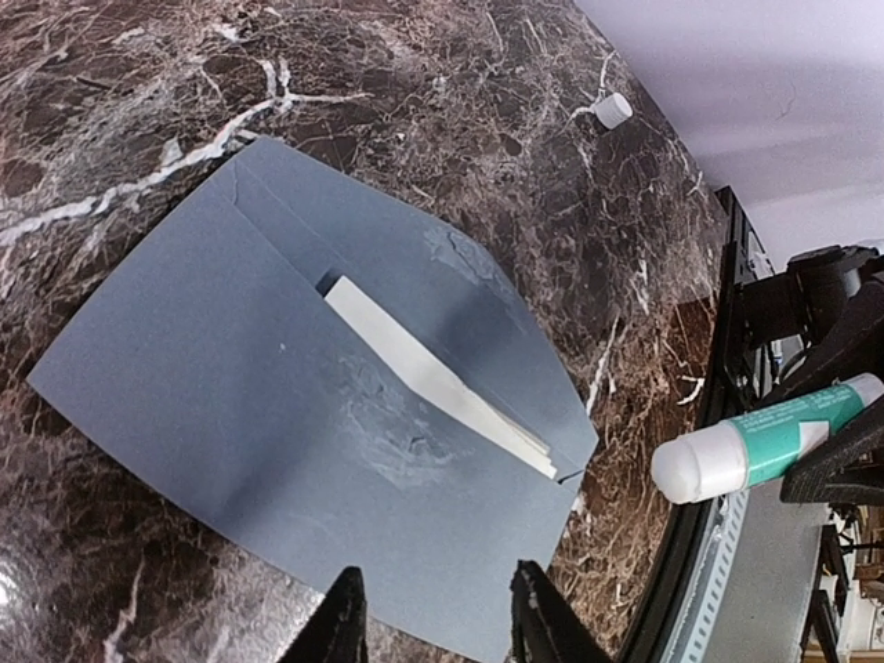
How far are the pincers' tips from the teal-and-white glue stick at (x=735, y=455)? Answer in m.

0.089

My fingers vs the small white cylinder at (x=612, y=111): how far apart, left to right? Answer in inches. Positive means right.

5.5

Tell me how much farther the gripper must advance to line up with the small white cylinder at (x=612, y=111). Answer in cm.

31.2

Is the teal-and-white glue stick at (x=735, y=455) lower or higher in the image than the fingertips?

higher

